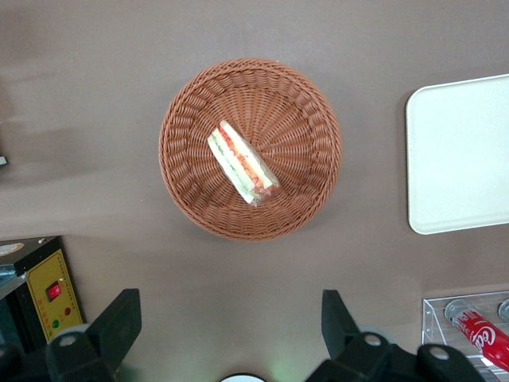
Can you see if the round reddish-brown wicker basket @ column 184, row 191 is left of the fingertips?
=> Yes.
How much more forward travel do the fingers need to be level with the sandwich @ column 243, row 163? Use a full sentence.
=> Counting only the direction the gripper points, the sandwich @ column 243, row 163 is ahead of the jaw tips by 30.9 centimetres.
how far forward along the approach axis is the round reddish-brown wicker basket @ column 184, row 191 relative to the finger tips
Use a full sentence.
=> To be level with the round reddish-brown wicker basket @ column 184, row 191, the gripper must still advance 36.6 centimetres.
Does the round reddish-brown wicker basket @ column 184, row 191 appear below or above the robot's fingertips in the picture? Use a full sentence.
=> In the picture, the round reddish-brown wicker basket @ column 184, row 191 is above the robot's fingertips.
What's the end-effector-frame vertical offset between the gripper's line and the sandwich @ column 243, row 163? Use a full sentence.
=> In end-effector coordinates, the vertical delta from the gripper's pointing axis to the sandwich @ column 243, row 163 is 4.9 centimetres up.
